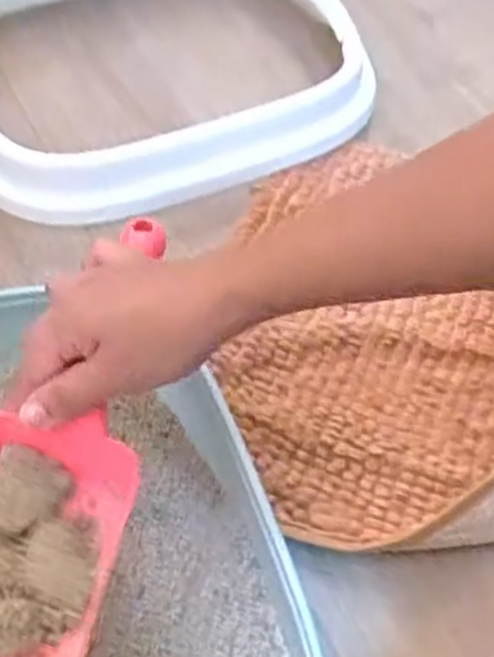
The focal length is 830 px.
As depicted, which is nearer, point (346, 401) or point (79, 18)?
point (346, 401)

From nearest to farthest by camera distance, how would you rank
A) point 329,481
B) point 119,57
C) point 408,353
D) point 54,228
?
point 329,481, point 408,353, point 54,228, point 119,57

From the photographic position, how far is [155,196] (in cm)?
70.4

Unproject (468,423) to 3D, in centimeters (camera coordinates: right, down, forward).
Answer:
(15.8, 6.8, 58.7)

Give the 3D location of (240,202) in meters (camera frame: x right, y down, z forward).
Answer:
(-0.005, -0.107, 0.715)

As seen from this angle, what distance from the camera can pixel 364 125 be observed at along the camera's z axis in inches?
30.04

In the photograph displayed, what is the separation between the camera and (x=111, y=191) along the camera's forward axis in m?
0.684

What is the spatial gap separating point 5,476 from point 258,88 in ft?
1.742

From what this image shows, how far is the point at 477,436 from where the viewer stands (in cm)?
58.1

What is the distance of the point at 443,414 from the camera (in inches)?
23.17

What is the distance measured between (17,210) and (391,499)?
0.380 meters

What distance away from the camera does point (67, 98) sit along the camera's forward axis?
2.522 feet

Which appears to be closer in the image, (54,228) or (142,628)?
(142,628)

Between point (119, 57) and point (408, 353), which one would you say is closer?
point (408, 353)

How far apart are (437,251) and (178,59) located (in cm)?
54.9

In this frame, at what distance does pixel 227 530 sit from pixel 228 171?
331mm

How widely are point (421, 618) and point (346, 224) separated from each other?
291 millimetres

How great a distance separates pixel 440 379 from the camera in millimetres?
607

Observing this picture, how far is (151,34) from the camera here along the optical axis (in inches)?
32.77

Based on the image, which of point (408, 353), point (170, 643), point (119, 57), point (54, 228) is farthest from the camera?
point (119, 57)

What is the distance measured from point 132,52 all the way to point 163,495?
0.465 m

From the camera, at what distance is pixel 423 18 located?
86.1 cm

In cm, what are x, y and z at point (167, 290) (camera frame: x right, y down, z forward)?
(-3.5, -1.6, 36.4)
